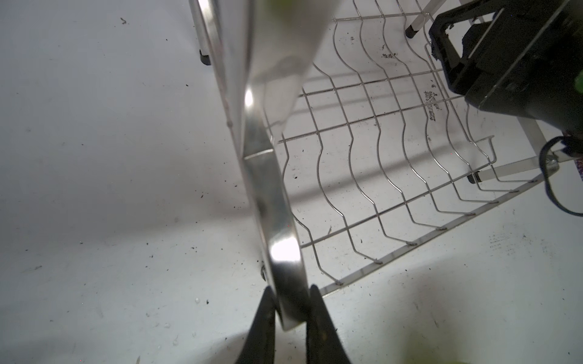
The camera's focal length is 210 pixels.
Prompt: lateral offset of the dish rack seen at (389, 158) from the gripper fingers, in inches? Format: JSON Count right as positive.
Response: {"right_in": 5.0}

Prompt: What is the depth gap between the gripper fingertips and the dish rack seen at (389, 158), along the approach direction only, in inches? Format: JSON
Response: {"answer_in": 6.9}

